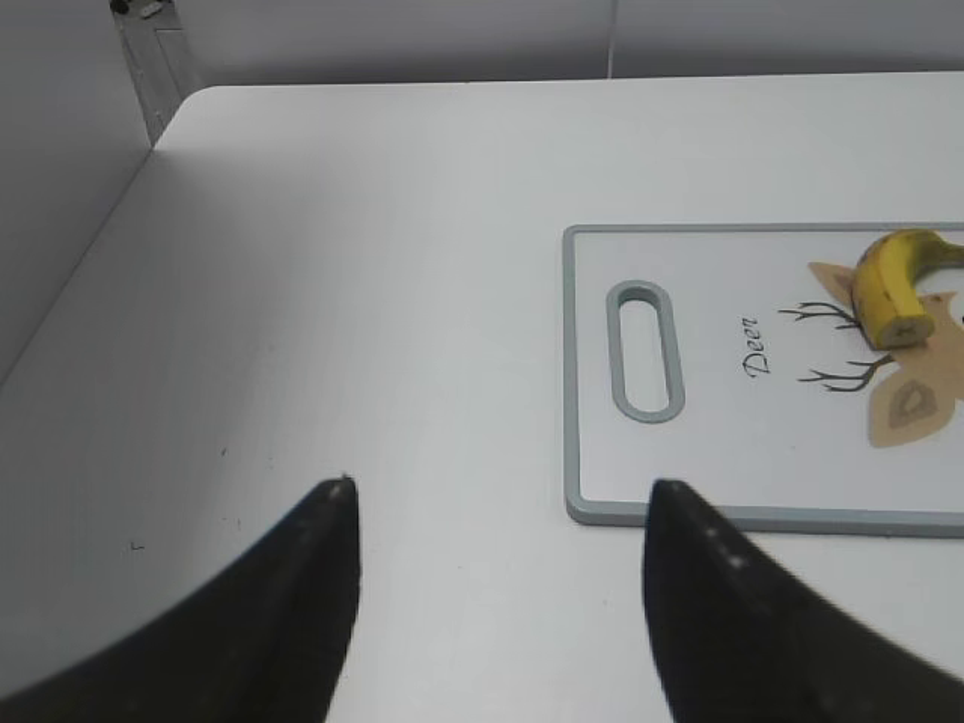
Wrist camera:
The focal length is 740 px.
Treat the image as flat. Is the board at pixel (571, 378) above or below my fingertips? above
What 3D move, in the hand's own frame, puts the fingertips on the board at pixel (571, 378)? 0.047 metres to the right, 0.104 metres down, 0.301 metres forward
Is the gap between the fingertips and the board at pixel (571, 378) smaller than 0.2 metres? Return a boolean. false
